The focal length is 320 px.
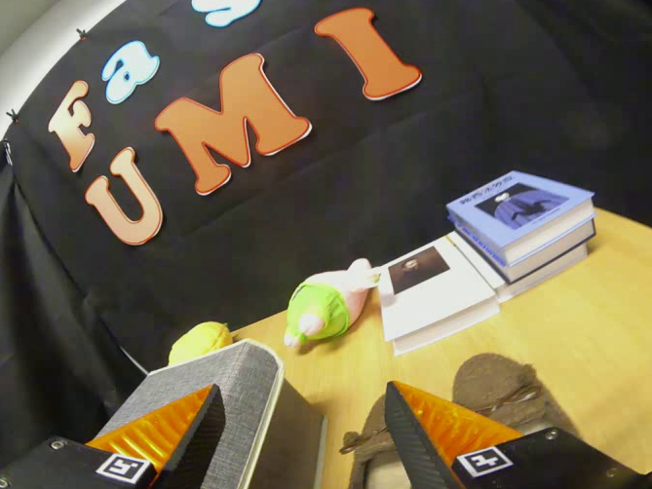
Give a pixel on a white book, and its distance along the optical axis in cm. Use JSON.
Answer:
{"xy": [436, 292], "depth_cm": 46.1}

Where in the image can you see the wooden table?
[646,331]

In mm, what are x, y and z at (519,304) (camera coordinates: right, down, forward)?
(268, 90, 374)

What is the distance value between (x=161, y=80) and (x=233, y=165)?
391mm

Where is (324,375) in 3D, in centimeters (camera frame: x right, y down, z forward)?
(0.0, 23.3, 45.8)

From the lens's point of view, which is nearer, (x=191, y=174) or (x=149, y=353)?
(x=191, y=174)

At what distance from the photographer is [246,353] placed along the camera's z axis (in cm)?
28.9

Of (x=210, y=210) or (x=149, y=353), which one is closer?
(x=210, y=210)

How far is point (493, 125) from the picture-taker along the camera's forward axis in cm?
67.5

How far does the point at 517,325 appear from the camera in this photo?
0.344 metres

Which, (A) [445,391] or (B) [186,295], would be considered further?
(B) [186,295]

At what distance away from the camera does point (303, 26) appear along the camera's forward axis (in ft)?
2.089

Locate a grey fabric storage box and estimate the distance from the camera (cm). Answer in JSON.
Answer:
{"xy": [255, 447], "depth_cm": 20.8}

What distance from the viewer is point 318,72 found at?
682 millimetres

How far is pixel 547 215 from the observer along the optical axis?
1.135 ft

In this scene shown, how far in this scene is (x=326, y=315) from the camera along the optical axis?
1.635ft

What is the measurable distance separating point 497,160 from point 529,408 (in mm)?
715

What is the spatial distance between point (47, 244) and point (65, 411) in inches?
30.20

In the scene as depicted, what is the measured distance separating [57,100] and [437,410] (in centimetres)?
144.2

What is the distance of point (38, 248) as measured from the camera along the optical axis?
2.891ft
